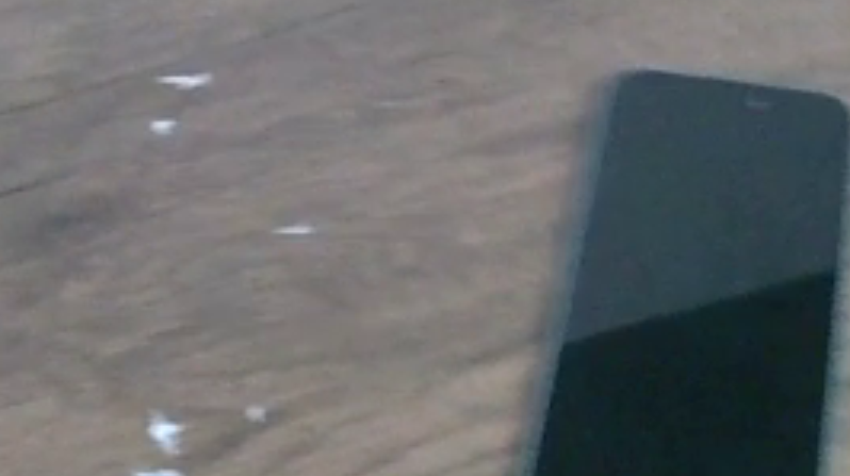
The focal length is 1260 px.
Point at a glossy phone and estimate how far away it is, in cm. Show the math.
Location: (691, 349)
Opposite edges: (559, 308), (835, 344)
Size in pixels = √((835 - 559)² + (344 - 308)²) = 278 px
True size ≈ 7.1 cm
Distance from the camera = focal length · true size / size in pixels = 1260 · 7.1 / 278 = 32.2 cm
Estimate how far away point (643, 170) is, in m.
0.361
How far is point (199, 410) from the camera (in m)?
0.351
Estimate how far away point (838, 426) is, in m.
0.319
